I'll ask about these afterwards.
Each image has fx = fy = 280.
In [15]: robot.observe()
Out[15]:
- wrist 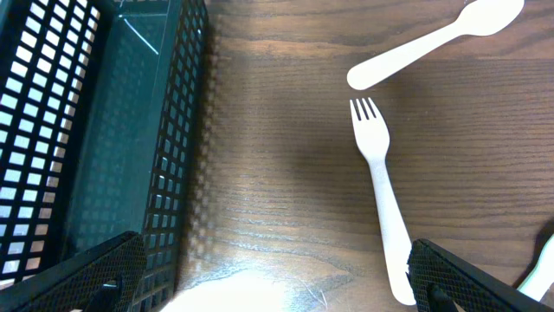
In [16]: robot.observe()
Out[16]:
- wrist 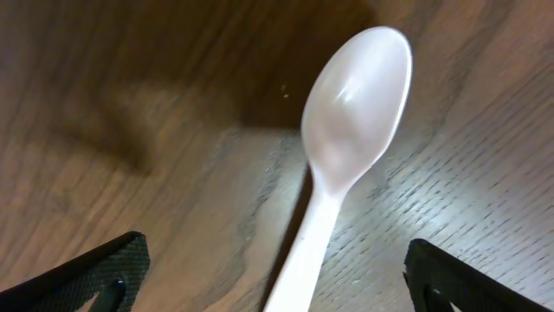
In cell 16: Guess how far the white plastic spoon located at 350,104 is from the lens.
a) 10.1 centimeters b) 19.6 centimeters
a
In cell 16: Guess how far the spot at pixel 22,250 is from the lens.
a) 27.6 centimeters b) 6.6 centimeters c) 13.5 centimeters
c
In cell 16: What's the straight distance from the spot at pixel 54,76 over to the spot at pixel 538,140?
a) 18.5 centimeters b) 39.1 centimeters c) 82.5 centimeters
a
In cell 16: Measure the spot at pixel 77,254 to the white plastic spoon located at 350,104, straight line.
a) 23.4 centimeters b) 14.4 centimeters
b
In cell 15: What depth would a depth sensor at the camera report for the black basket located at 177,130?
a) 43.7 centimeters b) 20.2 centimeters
b
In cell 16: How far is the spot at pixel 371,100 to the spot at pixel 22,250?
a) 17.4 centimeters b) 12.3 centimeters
a
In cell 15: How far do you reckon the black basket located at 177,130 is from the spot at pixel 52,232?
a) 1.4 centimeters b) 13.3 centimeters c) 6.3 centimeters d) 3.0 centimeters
b
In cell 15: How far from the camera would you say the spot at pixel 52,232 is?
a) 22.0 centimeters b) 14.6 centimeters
a
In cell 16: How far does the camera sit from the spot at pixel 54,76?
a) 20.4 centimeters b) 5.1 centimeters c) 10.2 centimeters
c
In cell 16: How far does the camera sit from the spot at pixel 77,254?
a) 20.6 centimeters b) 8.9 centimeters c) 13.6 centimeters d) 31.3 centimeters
c
